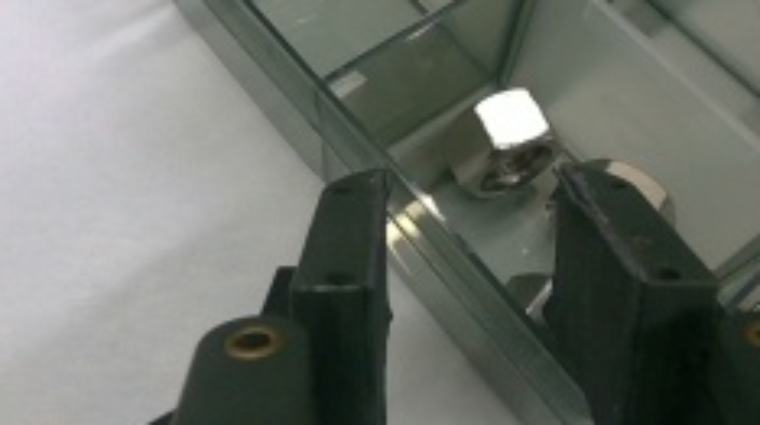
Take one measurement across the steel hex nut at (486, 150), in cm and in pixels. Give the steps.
Actual size ≈ 1.9 cm
Edges: (453, 167), (546, 121)
Size in the image = √((546 − 453)² + (167 − 121)²) = 104 px
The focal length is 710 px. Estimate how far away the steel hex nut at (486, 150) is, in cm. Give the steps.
Distance = focal length × actual size / size in the image = 710 × 1.9 / 104 = 13.0 cm
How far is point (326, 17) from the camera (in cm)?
16.7
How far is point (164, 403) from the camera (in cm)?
12.6
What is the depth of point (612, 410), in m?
0.07
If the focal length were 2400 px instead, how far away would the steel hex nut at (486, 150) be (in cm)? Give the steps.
Distance = focal length × actual size / size in the image = 2400 × 1.9 / 104 = 43.8 cm
